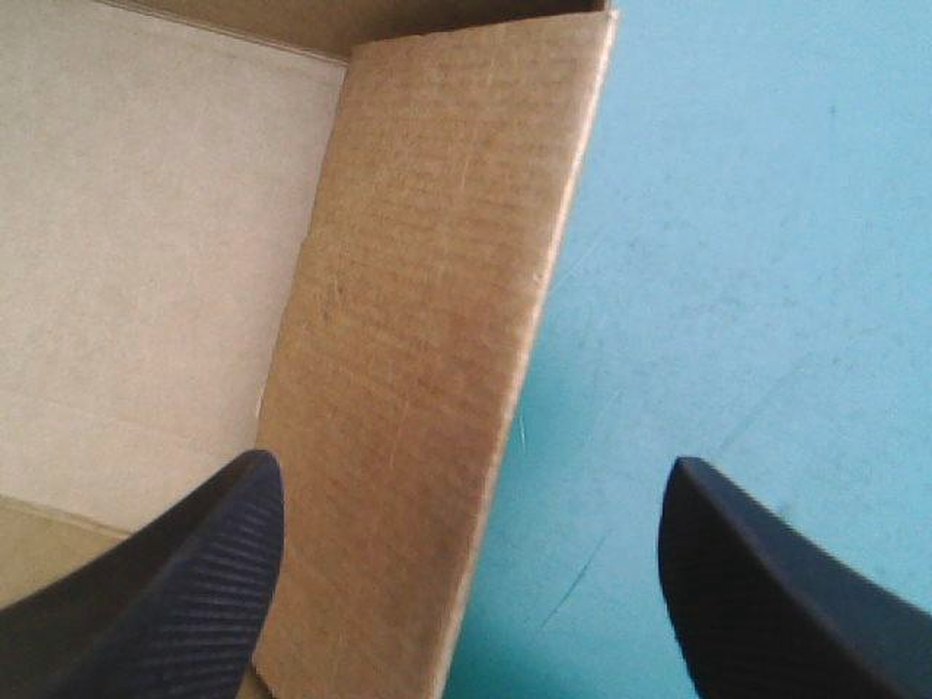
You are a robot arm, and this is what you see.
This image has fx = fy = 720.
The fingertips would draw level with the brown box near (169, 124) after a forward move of 15 centimetres.
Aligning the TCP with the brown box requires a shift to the left.
